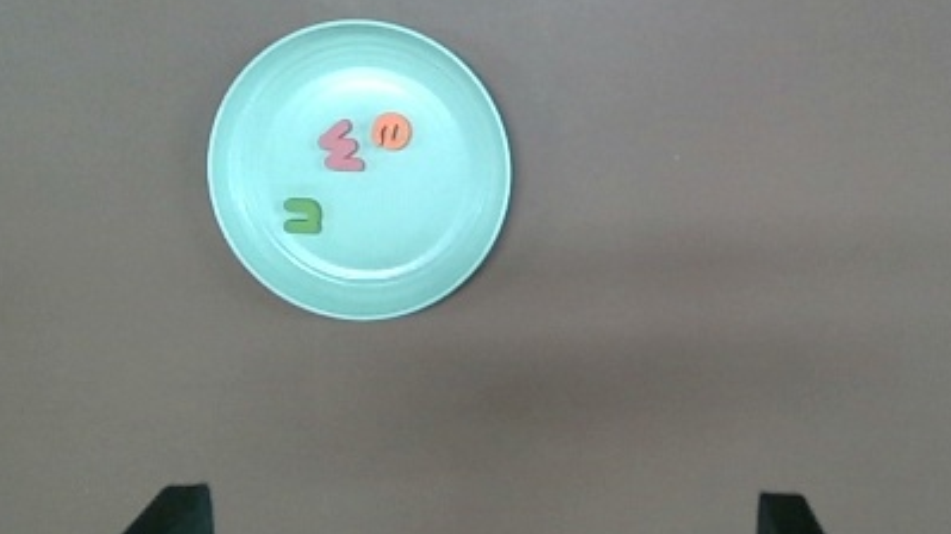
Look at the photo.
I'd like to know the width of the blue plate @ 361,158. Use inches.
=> 8 inches.
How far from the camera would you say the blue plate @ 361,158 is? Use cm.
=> 62 centimetres.
